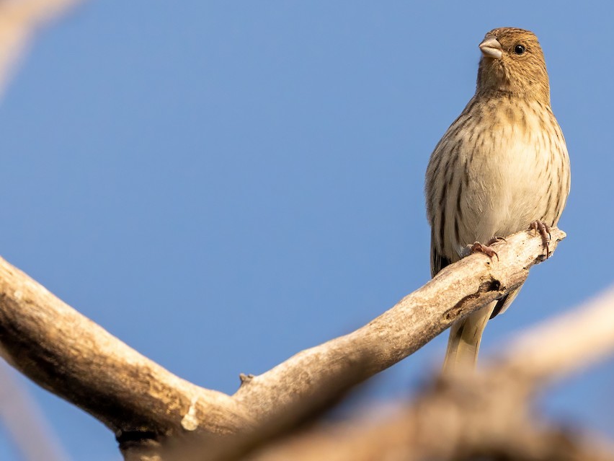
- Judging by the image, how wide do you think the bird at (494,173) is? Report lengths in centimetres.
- 5.8 cm
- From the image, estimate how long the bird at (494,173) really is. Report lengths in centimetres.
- 13.9 cm
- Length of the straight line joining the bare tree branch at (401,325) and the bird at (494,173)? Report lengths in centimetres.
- 13.4 cm
